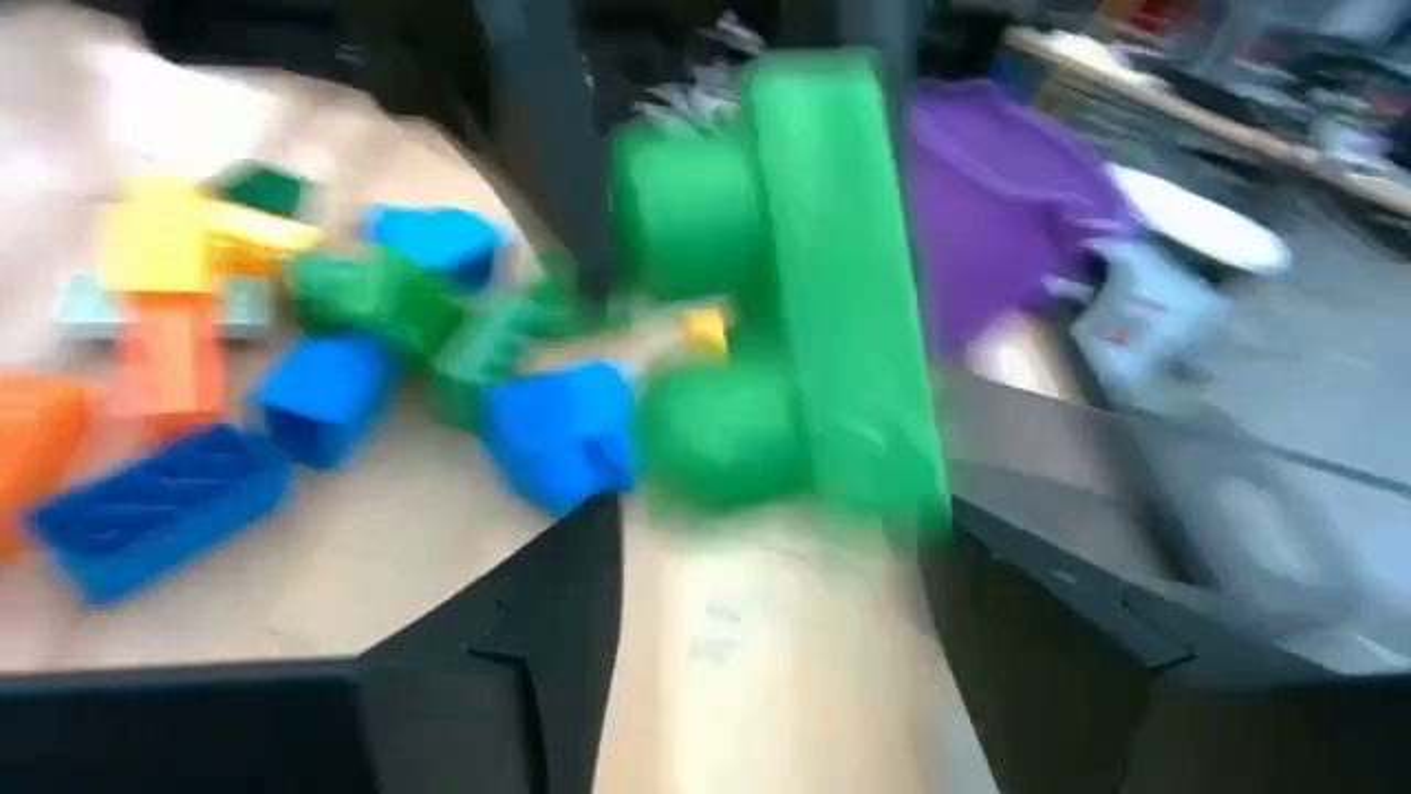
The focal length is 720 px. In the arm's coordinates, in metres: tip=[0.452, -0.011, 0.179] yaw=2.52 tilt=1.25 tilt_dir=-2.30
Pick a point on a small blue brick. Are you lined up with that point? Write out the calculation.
Small blue brick: pixel (148, 517)
Where the gripper would land if lowered straight down: (778, 523)
Offset right in the picture ≈ -0.152 m
Offset up in the picture ≈ 0.075 m
Picture right, in the arm's axes = (cos(yaw), sin(yaw)) = (cos(2.52), sin(2.52)) = (-0.813, 0.582)
Picture up, in the arm's axes = (-sin(yaw), cos(yaw)) = (-0.582, -0.813)
Move = offset right × picture right + offset up × picture up = -0.152 × (-0.813, 0.582) + 0.075 × (-0.582, -0.813) = (0.080, -0.149) m
New position = tip + move = (0.452, -0.011) + (0.080, -0.149) = (0.532, -0.160) m
Length of the move = √(0.080² + (-0.149)²) = 0.169 m
Lined up (within 0.02 m)? 0.169 ≥ 0.02, so no
